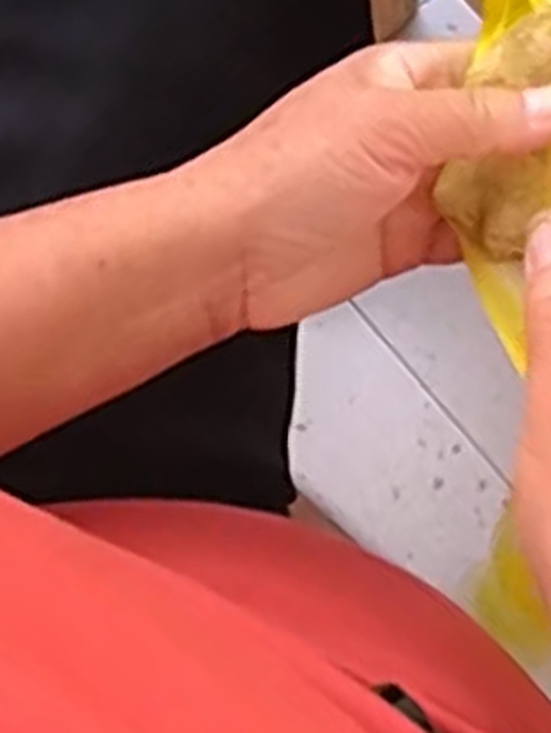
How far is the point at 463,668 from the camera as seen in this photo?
0.383m

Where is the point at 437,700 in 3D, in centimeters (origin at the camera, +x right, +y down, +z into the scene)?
(4.6, 9.2, 34.7)

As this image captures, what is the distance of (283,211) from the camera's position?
1.087 feet

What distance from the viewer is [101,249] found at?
336 mm

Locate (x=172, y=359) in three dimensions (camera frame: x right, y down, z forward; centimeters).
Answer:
(-3.0, -0.3, 36.4)

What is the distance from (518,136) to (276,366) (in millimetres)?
208

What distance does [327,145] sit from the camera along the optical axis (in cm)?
32.8

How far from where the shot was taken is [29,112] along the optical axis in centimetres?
39.8

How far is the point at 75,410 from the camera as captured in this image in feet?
1.200

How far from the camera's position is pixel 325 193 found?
1.081ft

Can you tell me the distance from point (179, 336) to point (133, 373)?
0.064 ft

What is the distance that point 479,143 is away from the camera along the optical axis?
332 mm

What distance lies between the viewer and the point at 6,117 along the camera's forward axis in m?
0.400

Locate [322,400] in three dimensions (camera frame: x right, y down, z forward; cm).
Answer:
(3.4, 2.3, 86.5)

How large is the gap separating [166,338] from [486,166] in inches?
4.25
